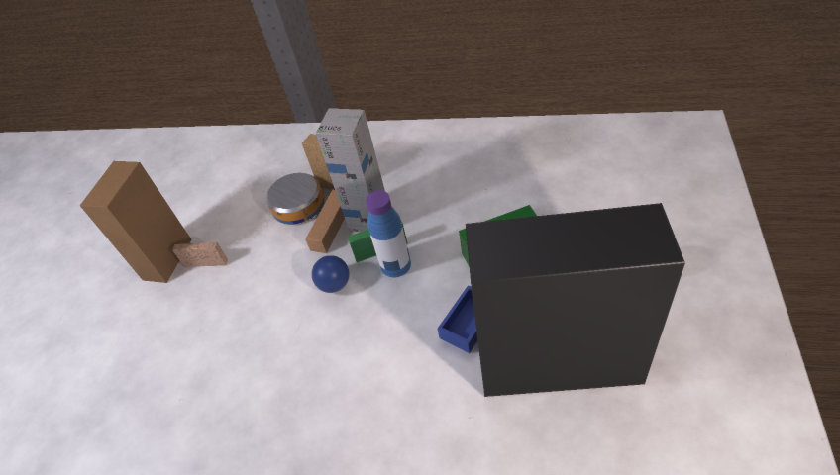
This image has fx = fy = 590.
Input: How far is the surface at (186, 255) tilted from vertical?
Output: 0 degrees.
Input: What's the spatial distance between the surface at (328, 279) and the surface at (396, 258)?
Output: 9.4cm.
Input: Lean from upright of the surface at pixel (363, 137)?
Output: 0 degrees.
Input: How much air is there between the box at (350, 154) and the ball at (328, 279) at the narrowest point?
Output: 7.3cm.
